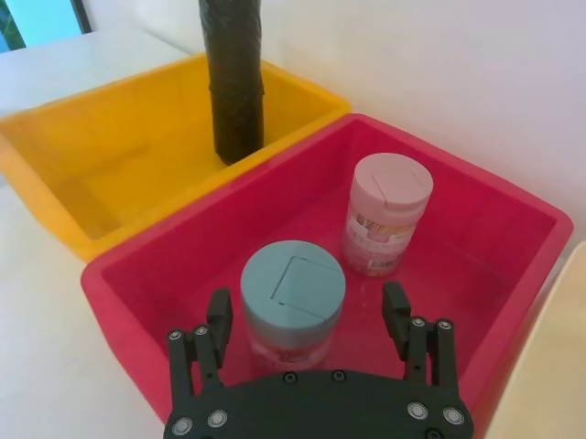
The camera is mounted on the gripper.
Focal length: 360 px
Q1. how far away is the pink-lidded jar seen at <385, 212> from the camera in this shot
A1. roughly 21.3 cm

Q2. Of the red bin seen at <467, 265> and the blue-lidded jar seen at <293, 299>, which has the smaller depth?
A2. the blue-lidded jar

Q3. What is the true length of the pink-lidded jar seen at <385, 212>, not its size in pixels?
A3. roughly 8.5 cm

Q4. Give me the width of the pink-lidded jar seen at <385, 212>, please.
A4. roughly 4.5 cm

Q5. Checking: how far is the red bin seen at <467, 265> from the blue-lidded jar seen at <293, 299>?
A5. roughly 17.4 cm

